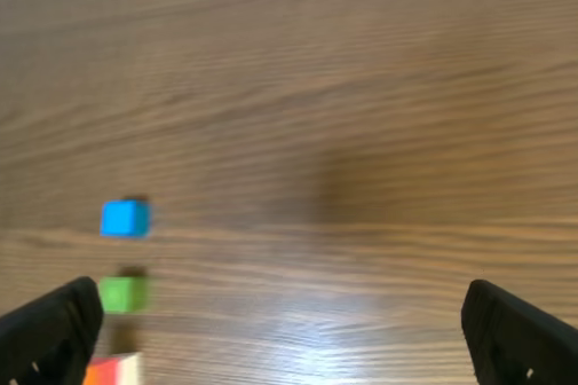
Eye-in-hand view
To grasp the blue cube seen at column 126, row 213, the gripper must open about 1.5in.
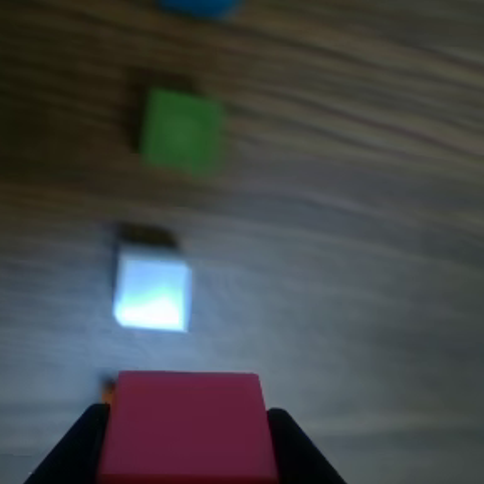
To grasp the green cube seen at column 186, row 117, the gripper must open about 1.1in.
